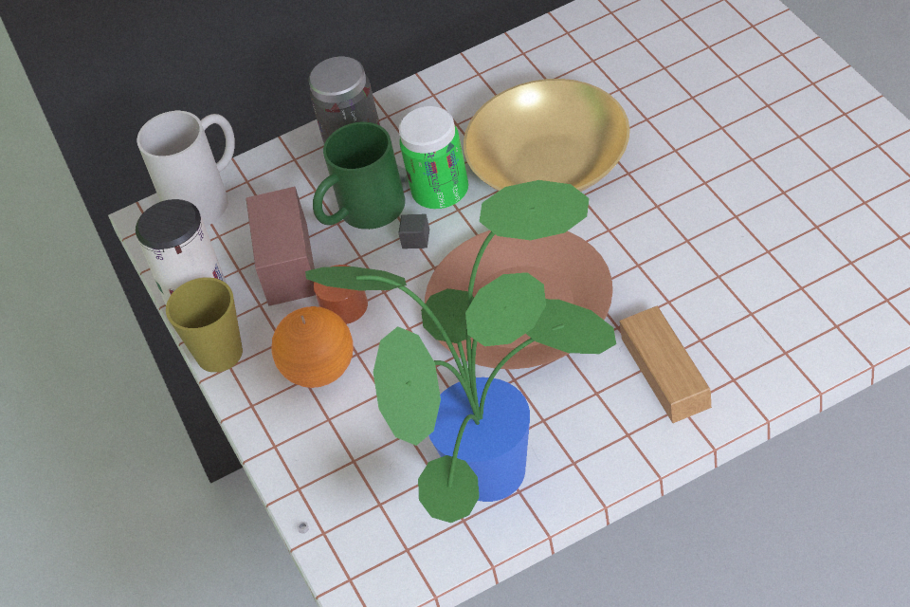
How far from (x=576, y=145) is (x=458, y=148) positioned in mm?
146

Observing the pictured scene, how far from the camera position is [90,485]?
2588 mm

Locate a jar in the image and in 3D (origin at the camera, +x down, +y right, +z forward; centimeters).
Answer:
(433, 157), at (-14.8, -2.2, 177.1)

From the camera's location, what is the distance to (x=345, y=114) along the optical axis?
184.7cm

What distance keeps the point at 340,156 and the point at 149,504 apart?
2.988 feet

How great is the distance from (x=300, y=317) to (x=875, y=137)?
631mm

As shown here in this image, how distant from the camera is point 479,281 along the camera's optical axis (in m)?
1.754

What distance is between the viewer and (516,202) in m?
1.346

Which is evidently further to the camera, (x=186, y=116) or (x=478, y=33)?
(x=478, y=33)

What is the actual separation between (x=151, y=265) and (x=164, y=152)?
18.6 cm

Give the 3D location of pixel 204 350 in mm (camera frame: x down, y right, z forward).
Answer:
(46, -245, 1699)

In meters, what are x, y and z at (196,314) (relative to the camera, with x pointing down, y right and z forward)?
(0.011, -0.258, 1.735)

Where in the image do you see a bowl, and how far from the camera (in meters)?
(547, 135), 1.876 meters

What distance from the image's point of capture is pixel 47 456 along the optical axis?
2635mm

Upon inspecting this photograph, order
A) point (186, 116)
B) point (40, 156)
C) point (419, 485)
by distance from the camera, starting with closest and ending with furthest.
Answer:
point (419, 485) < point (186, 116) < point (40, 156)

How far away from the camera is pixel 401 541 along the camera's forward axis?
5.163 feet

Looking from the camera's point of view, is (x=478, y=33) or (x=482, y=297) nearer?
(x=482, y=297)

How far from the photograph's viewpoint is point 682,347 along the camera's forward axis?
1.630 m

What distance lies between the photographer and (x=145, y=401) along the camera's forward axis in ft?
8.782
